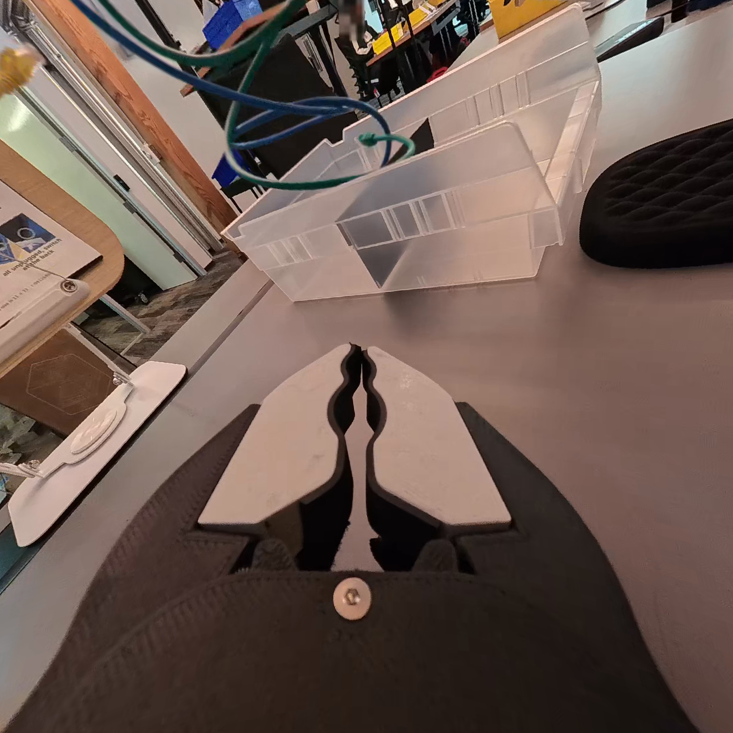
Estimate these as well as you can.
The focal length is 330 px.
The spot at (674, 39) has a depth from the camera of 38.3cm.
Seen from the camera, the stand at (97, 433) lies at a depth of 37.3cm.
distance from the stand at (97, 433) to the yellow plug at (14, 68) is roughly 32.6cm
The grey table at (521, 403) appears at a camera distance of 17.0cm.
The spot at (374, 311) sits 29.7cm from the camera.
